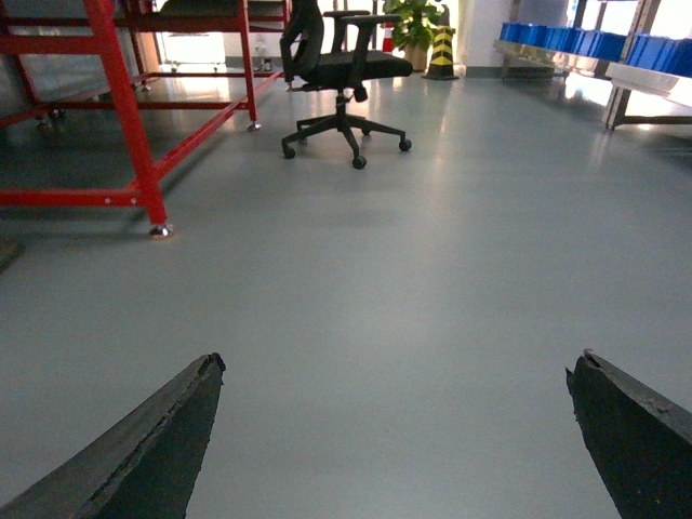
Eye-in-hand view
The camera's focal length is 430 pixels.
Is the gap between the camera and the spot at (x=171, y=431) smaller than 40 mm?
no
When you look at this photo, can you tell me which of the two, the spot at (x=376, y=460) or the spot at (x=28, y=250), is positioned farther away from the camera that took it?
The spot at (x=28, y=250) is further away.
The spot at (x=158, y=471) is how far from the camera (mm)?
77 mm, roughly.
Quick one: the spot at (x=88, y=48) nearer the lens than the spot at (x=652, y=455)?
no
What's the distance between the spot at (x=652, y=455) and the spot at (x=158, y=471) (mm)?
My estimate is 87 mm.
